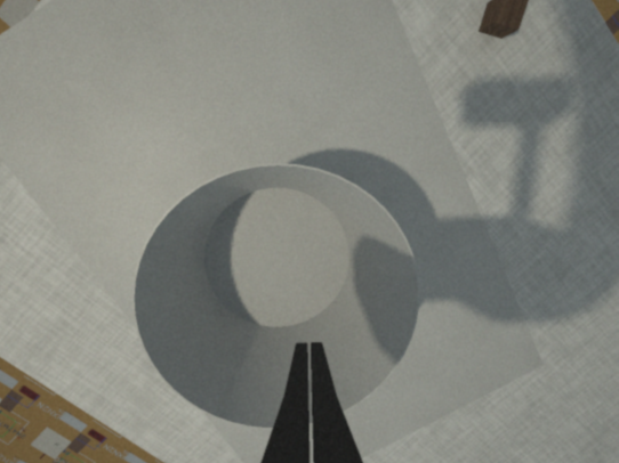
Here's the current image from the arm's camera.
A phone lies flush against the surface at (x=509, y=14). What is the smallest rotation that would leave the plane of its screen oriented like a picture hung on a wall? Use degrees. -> 90
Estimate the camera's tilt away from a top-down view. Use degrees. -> 13
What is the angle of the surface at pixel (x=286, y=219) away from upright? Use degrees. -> 90
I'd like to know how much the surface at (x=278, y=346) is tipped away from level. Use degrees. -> 78
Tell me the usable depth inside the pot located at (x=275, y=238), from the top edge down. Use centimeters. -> 12.3
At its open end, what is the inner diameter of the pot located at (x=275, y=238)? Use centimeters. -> 19.6
